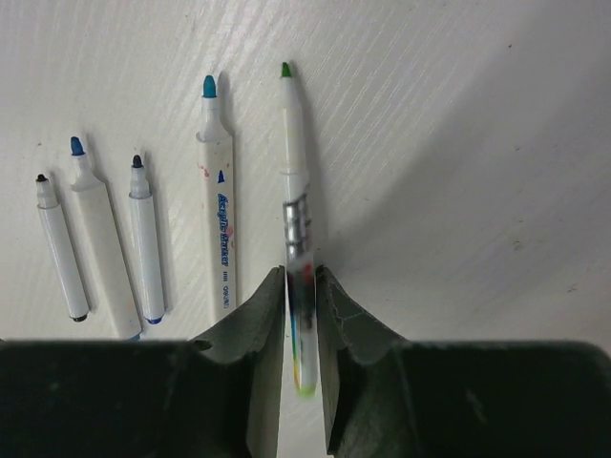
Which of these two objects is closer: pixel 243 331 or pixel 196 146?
pixel 243 331

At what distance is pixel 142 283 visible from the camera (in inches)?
6.80

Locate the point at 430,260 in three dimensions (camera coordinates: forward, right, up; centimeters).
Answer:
(13.5, 4.5, -1.1)

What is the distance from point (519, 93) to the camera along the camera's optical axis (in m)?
0.102

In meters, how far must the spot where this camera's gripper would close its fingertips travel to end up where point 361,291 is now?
0.025

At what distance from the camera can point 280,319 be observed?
0.112m

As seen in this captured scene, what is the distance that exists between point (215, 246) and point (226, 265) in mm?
12

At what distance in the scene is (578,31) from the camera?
3.64 inches

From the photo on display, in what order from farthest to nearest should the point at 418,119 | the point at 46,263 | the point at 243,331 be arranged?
1. the point at 46,263
2. the point at 418,119
3. the point at 243,331

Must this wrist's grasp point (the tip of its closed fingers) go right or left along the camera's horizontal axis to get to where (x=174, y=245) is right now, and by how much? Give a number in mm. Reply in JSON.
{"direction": "left", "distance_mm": 56}

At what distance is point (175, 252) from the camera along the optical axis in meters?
0.165

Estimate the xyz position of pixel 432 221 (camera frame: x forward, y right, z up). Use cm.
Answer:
(12.8, 4.4, 0.3)

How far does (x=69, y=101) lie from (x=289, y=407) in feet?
0.584

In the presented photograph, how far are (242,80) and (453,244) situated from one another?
0.296ft

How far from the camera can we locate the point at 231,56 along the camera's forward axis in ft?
0.383

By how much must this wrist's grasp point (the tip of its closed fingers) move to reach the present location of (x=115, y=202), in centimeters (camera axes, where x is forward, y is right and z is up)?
(0.9, -8.0, 2.9)

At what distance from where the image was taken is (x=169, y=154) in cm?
14.0

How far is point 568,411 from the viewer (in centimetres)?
3.1

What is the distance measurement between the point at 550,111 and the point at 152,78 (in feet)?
0.409

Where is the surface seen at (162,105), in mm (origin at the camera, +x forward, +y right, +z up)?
(131, -50, 44)

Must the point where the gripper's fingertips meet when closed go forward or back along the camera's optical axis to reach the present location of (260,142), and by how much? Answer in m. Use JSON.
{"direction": "back", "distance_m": 0.021}

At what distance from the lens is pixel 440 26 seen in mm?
99

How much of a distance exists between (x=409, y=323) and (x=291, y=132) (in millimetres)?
90

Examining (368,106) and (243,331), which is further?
(368,106)

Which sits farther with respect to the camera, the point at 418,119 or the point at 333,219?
the point at 333,219

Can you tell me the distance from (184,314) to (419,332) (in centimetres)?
11.1

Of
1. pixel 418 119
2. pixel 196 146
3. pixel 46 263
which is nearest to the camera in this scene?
pixel 418 119
